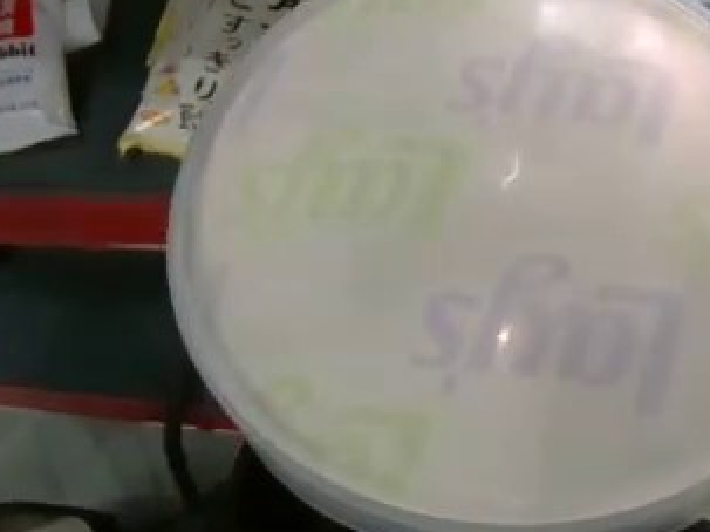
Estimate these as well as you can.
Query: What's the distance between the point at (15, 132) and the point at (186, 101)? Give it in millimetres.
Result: Around 137 millimetres
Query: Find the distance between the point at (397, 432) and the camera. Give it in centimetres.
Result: Around 6.7 centimetres
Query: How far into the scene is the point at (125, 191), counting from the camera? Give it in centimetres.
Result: Around 55.0 centimetres
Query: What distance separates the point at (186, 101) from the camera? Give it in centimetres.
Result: Around 53.4 centimetres
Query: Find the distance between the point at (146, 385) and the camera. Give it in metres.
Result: Around 0.952 metres
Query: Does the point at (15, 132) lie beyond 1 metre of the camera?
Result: No
